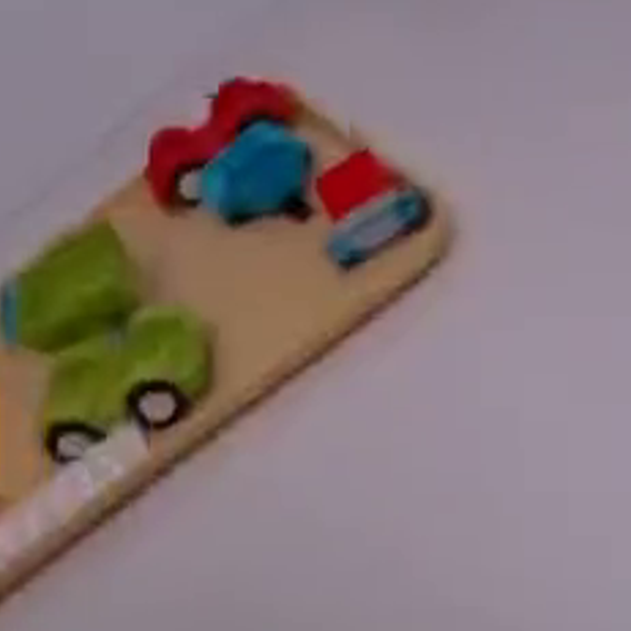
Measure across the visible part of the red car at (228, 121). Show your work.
True span: about 9.6 cm
Edge pixels: (150, 189), (275, 82)
Span in the image = sqrt((275 - 150)^2 + (189 - 82)^2) = 165 px
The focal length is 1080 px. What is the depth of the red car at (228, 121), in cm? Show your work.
Distance from the camera = focal length * true span / span in the image = 1080 * 9.6 / 165 = 62.8 cm
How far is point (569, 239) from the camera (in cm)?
43.3
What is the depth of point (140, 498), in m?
0.49
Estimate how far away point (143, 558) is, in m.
0.46
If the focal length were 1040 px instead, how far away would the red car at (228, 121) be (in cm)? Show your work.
Distance from the camera = focal length * true span / span in the image = 1040 * 9.6 / 165 = 60.5 cm
